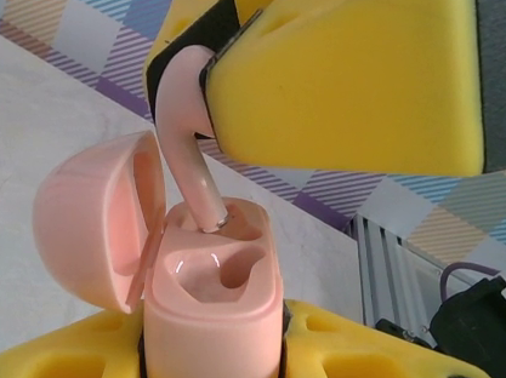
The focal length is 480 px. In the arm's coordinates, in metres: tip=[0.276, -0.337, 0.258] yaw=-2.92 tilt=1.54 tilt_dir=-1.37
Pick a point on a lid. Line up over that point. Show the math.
Lid: at (100, 206)
Spot straight below the gripper: (214, 328)
Gap right in the image ≈ -0.031 m
Gap up in the image ≈ -0.014 m (measured parallel to the ground, though from here the point appears above the landing spot)
Image right, in the arm's axes = (cos(yaw), sin(yaw)) = (cos(-2.92), sin(-2.92)) = (-0.976, -0.220)
Image up, in the arm's axes = (-sin(yaw), cos(yaw)) = (0.220, -0.976)
Move = gap right * image right + gap up * image up = -0.031 * (-0.976, -0.220) + (-0.014) * (0.220, -0.976) = (0.027, 0.020) m
New position = tip + move = (0.276, -0.337) + (0.027, 0.020) = (0.303, -0.317) m
Distance to move = sqrt(0.027^2 + 0.020^2) = 0.034 m
Lined up before the move (within 0.02 m)? 0.034 >= 0.02, so no
